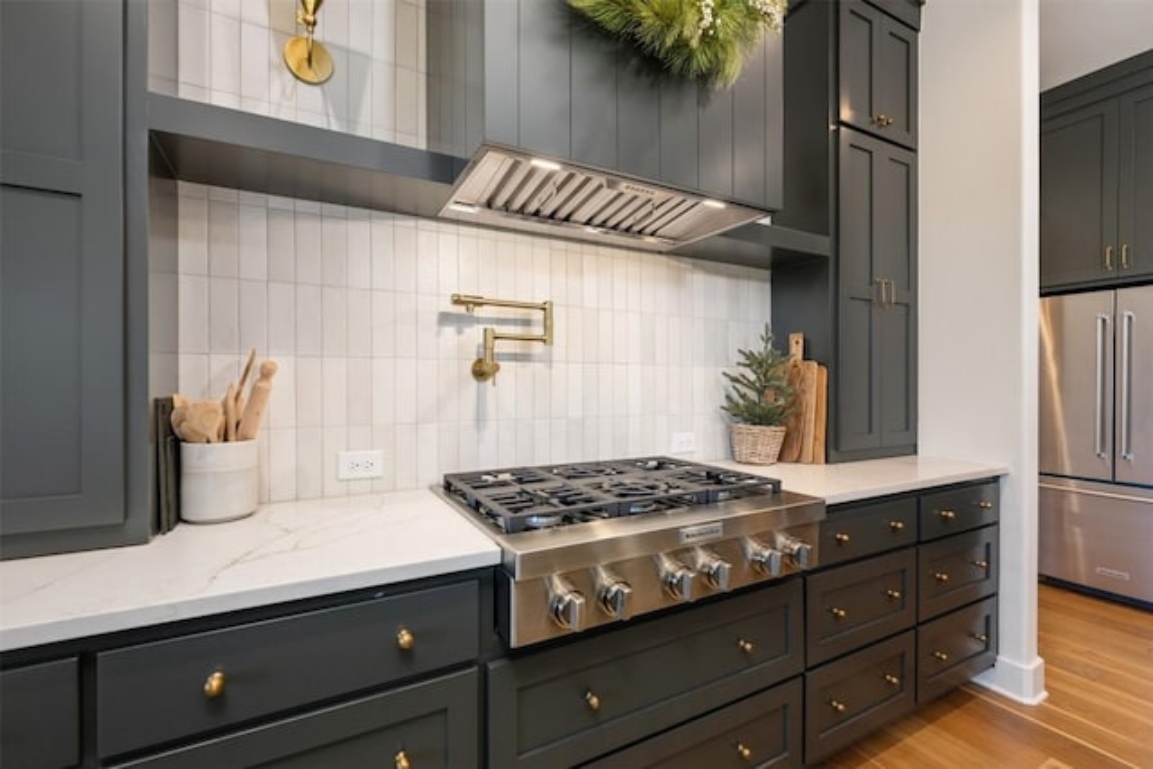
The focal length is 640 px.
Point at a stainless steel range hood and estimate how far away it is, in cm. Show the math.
Position in the image: (584, 202)
Edges: (454, 188), (764, 217)
Apparent size = √((764 − 454)² + (217 − 188)²) = 311 px
Real size ≈ 90.5 cm
Distance from the camera = focal length × real size ÷ apparent size = 640 × 90.5 ÷ 311 = 186.2 cm
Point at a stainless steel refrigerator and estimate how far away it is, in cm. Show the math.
Position in the image: (1096, 442)
Edges: (1096, 294), (1099, 589)
Apparent size = √((1099 − 1096)² + (589 − 294)²) = 295 px
Real size ≈ 145.8 cm
Distance from the camera = focal length × real size ÷ apparent size = 640 × 145.8 ÷ 295 = 316.3 cm
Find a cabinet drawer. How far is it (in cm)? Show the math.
Position in the image: (276, 665)
Edges: (99, 708), (478, 615)
Apparent size = √((478 − 99)² + (708 − 615)²) = 390 px
Real size ≈ 69.9 cm
Distance from the camera = focal length × real size ÷ apparent size = 640 × 69.9 ÷ 390 = 114.7 cm
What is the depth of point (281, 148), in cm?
148.1
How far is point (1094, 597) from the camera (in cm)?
322.2
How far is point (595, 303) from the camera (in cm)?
220.2
